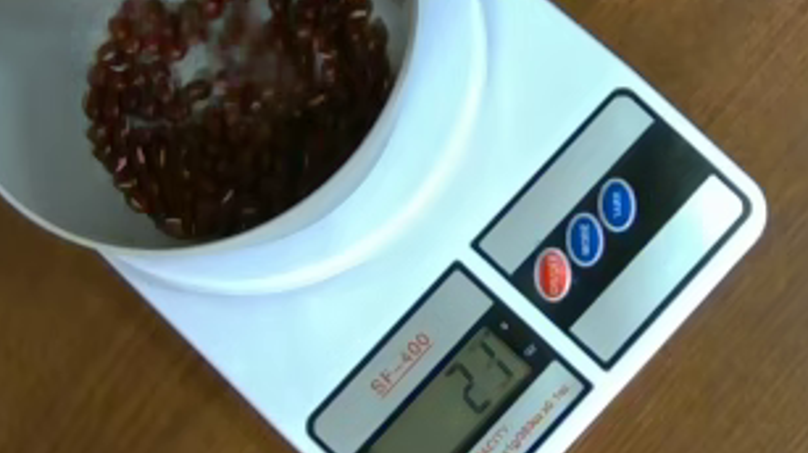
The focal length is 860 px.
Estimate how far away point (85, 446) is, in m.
0.281
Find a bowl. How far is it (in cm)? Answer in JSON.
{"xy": [27, 17], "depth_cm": 23.0}
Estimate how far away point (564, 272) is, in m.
0.257
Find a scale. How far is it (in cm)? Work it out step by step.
Position in the image: (430, 325)
Edges: (225, 376), (554, 6)
Apparent size = √((554 - 225)² + (376 - 6)²) = 495 px
Real size ≈ 15.1 cm
Depth = focal length · real size / apparent size = 860 · 15.1 / 495 = 26.2 cm
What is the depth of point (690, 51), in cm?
28.4
